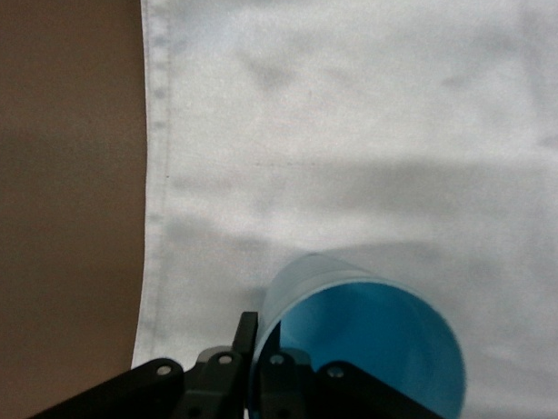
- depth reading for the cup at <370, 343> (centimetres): 18.7
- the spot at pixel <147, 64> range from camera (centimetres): 18.7
